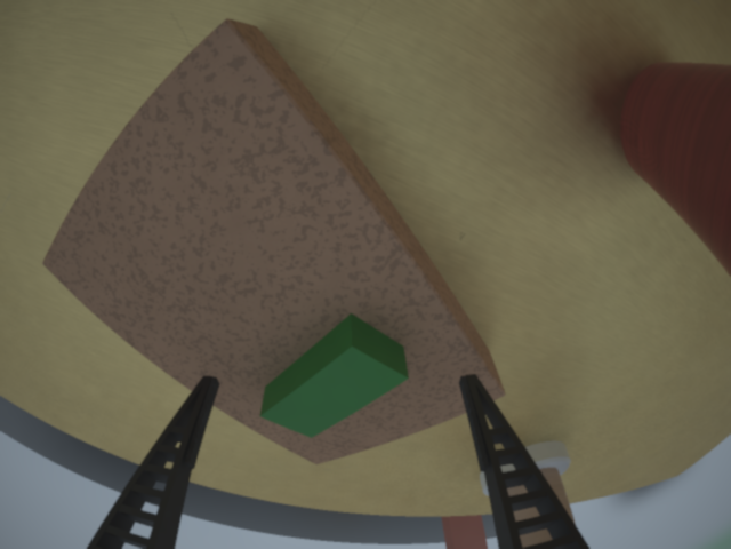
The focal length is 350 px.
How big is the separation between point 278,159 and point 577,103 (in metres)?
0.108

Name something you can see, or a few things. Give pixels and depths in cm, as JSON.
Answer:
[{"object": "box", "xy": [260, 248], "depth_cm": 9.8}, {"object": "block", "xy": [335, 379], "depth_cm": 11.1}]

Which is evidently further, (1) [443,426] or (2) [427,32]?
(1) [443,426]

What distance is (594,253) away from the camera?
141mm

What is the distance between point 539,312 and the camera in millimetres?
161

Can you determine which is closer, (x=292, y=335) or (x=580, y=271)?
(x=292, y=335)

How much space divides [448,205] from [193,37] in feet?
0.357

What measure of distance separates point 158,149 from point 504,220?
0.123m

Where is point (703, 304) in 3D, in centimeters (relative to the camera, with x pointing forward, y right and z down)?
(17.2, 25.0, 2.2)

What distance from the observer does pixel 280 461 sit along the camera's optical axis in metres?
0.246

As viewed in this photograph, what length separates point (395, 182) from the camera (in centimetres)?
12.0

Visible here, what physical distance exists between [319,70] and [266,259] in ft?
0.202

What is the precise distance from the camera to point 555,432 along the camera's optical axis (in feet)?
0.815

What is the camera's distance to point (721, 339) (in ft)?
0.669

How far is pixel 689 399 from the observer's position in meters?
0.269

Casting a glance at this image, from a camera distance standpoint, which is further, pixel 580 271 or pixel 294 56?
pixel 580 271

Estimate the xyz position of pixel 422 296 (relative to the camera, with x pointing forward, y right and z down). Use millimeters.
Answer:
(111, 18, 7)

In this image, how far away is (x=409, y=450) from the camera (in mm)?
239
